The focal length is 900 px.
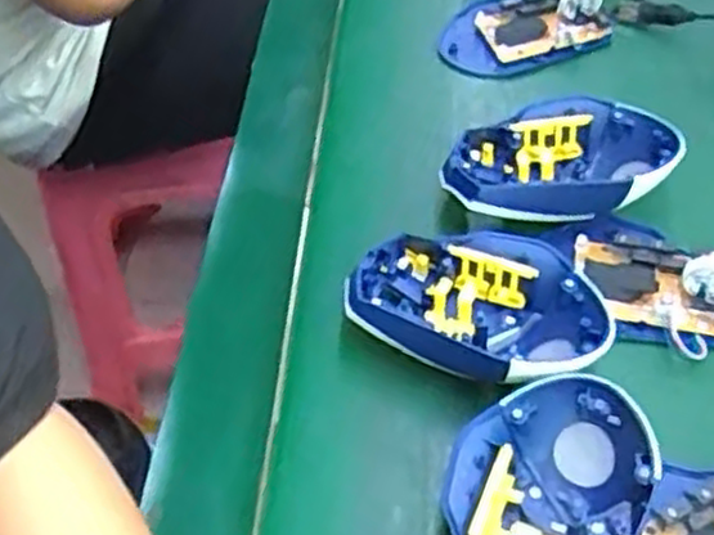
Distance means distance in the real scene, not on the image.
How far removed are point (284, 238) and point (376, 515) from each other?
0.16 metres

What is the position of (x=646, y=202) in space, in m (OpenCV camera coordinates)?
(0.152, -0.035, 0.472)

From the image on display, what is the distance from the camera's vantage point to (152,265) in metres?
1.42

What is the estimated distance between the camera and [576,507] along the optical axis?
380 millimetres

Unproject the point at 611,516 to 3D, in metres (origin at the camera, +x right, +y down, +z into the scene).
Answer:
(0.102, 0.098, 0.366)

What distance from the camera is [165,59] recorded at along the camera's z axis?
0.83m

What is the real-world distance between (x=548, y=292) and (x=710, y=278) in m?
0.08

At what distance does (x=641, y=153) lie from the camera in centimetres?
46.9

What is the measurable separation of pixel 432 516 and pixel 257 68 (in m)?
0.30

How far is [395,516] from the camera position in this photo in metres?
0.39

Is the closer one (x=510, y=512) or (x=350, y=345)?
(x=510, y=512)

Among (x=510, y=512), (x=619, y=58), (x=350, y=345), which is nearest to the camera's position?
(x=510, y=512)

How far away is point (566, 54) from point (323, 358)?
259 millimetres

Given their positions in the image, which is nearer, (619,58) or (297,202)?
(297,202)

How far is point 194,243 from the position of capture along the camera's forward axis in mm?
1445

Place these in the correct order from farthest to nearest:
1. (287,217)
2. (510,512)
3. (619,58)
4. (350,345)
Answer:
(619,58)
(287,217)
(350,345)
(510,512)

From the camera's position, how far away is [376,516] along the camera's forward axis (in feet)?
1.30

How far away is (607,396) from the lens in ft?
1.23

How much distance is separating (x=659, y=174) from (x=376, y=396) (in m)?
0.18

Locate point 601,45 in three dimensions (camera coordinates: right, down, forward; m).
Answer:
(0.155, -0.141, 0.561)

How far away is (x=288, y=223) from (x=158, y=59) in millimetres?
412

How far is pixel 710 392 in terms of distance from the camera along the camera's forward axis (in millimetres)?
421
